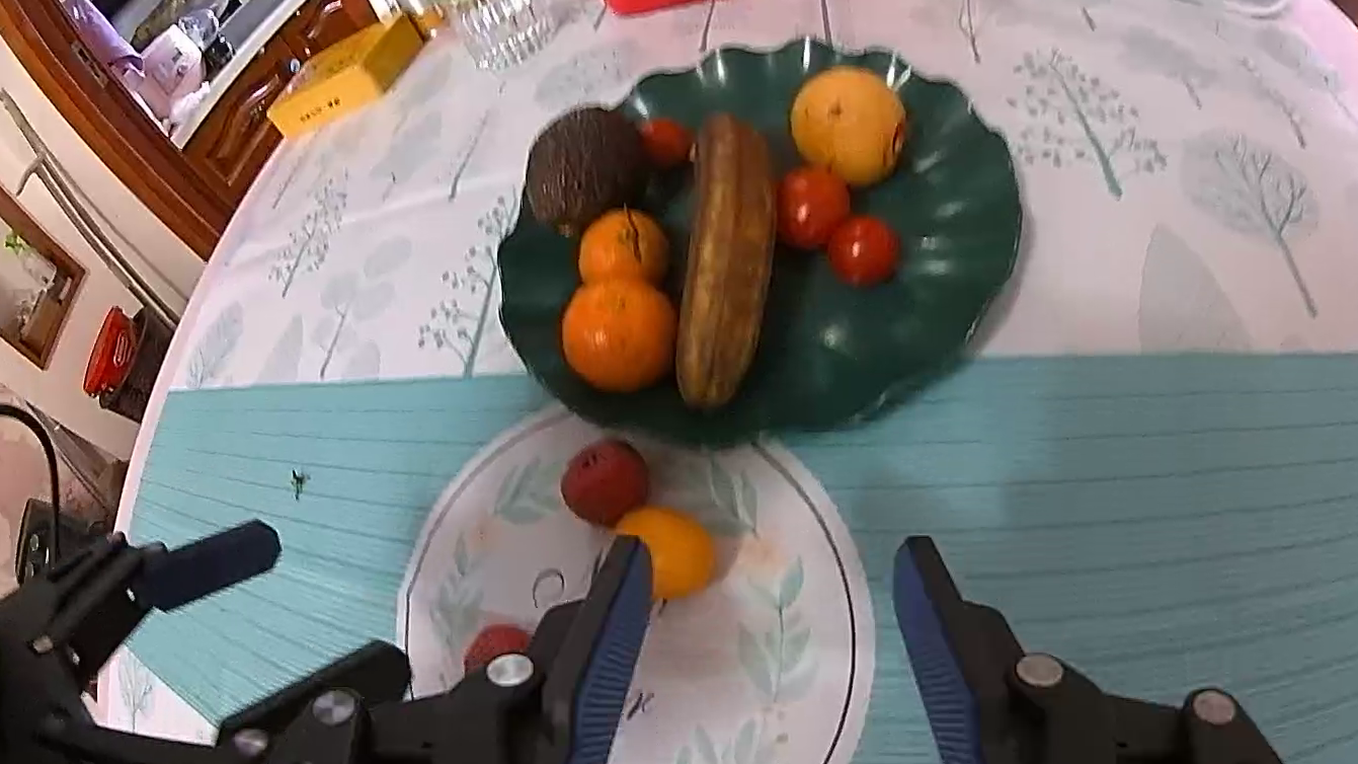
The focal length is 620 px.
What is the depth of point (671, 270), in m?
0.273
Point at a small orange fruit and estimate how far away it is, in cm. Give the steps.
Location: (620, 325)
Opposite edges: (619, 278), (619, 391)
Size in the image = 391 - 278 = 113 px
Physical size ≈ 4.4 cm
Depth = focal length · physical size / size in the image = 620 · 4.4 / 113 = 24.1 cm
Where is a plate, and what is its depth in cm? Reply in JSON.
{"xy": [840, 353], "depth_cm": 24.1}
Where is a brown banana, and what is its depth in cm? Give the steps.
Location: (732, 233)
Opposite edges: (687, 258), (771, 267)
Size in the image = √((771 - 687)² + (267 - 258)²) = 84 px
Physical size ≈ 3.1 cm
Depth = focal length · physical size / size in the image = 620 · 3.1 / 84 = 22.9 cm
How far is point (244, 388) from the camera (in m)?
0.327
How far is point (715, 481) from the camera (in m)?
0.235
